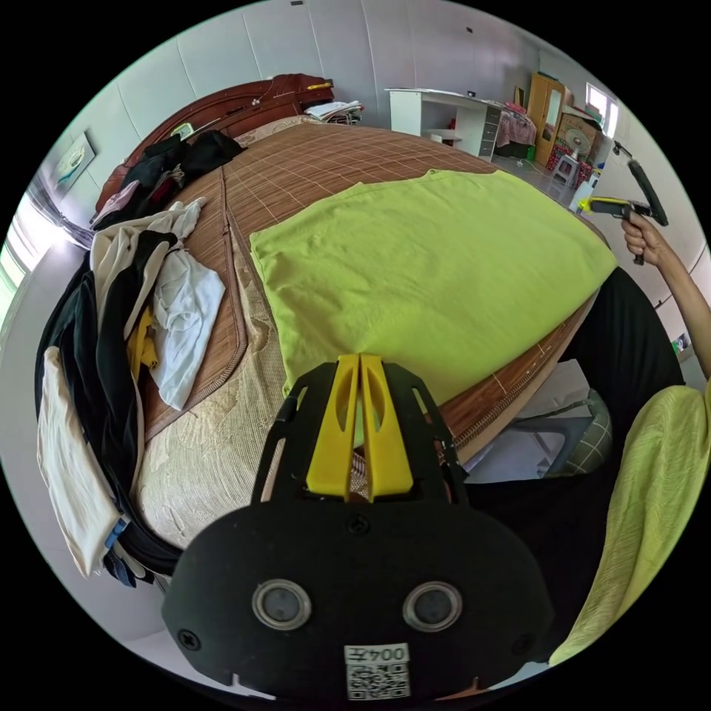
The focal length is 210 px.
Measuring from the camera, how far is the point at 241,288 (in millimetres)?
278

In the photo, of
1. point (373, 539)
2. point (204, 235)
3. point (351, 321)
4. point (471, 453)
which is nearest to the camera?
point (373, 539)

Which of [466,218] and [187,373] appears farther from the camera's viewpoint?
[466,218]

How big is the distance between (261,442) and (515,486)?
0.886 feet

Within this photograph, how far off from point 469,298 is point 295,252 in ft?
0.799

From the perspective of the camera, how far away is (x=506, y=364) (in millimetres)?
171

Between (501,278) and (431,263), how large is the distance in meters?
0.088

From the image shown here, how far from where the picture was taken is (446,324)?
182 millimetres

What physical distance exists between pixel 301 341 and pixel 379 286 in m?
0.102

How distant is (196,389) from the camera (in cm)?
21.6

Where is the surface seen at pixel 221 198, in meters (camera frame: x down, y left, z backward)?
(-0.517, 0.429, -0.460)

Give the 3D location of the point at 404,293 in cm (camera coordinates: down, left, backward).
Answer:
(-7.0, -4.9, -20.7)

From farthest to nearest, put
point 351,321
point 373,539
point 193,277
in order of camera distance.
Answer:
point 193,277, point 351,321, point 373,539

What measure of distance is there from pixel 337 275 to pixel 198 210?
0.590 m

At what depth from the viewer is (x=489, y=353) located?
6.63 inches

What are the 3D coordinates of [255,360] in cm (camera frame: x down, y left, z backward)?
(-0.1, 10.9, -21.1)

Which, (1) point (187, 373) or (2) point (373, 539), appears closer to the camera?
(2) point (373, 539)

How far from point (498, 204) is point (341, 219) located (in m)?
0.308

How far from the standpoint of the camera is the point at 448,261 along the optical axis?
0.223 metres

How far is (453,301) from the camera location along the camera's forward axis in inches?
7.63

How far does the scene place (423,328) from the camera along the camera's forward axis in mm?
182

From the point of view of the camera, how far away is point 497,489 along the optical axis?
0.174 metres
